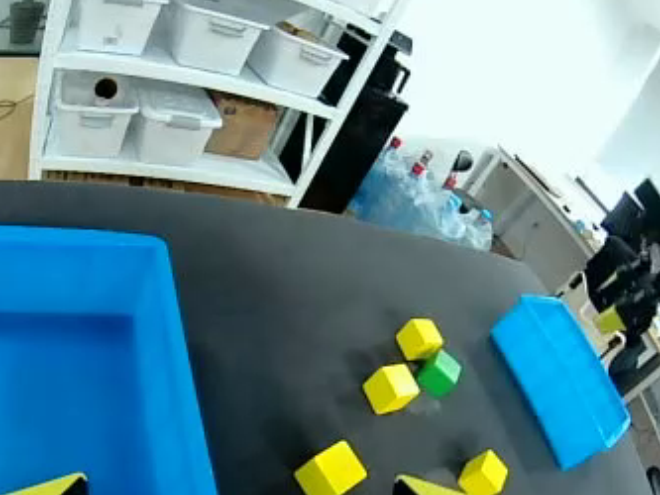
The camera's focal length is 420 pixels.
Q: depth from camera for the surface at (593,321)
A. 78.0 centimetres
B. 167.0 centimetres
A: B
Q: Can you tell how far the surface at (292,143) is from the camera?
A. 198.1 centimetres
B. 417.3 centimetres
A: A
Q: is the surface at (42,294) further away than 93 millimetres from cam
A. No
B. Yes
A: B
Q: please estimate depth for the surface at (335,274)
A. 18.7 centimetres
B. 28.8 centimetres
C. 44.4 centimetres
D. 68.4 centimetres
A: C
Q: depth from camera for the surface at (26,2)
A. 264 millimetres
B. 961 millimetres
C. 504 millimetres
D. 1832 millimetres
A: D
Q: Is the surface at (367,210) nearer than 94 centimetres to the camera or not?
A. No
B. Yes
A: A
